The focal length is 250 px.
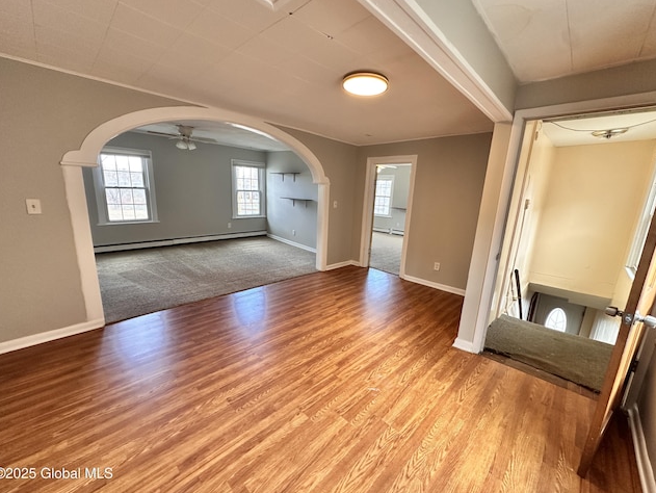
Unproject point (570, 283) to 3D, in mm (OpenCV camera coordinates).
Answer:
(4510, 690, 4769)

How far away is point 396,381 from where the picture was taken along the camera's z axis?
205 centimetres

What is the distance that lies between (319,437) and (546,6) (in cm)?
254

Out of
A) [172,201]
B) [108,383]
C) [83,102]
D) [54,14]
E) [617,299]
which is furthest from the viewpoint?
[172,201]

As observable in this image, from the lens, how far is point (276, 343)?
2459 millimetres

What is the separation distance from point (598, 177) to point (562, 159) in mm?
592

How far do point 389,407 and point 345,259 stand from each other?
3500 mm

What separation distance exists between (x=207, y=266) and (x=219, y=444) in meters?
3.67

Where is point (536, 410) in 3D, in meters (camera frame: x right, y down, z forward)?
(1.50, 1.17, 1.83)

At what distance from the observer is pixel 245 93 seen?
2478mm

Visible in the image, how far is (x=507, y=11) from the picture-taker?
1251 mm

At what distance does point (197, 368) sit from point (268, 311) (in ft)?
3.61

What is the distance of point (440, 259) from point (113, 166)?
6582 millimetres

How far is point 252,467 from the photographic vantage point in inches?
53.4

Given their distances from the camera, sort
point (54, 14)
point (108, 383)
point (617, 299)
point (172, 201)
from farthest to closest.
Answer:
1. point (172, 201)
2. point (617, 299)
3. point (108, 383)
4. point (54, 14)

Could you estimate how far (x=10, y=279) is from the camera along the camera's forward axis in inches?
82.6

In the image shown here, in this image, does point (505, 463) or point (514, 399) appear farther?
point (514, 399)

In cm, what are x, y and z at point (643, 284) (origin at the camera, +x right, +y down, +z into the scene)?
(151, 18, 123)

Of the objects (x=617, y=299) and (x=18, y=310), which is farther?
(x=617, y=299)

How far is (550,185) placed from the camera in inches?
185

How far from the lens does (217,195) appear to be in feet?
21.8

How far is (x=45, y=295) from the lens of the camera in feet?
7.43

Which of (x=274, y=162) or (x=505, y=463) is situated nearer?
(x=505, y=463)
